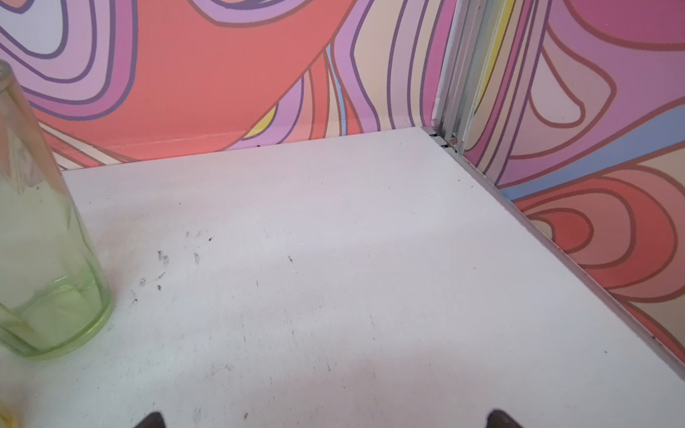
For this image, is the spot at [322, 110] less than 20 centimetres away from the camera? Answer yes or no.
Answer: No.
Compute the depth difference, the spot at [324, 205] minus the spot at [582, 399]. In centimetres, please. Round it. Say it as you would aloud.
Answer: Thirteen centimetres.
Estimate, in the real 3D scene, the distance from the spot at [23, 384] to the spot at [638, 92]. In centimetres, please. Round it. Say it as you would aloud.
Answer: Forty-five centimetres.
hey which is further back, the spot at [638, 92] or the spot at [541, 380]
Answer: The spot at [638, 92].
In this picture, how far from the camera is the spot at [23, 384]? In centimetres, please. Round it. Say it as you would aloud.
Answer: Seventeen centimetres.
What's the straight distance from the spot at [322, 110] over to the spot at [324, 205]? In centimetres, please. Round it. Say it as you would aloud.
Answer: Seventeen centimetres.
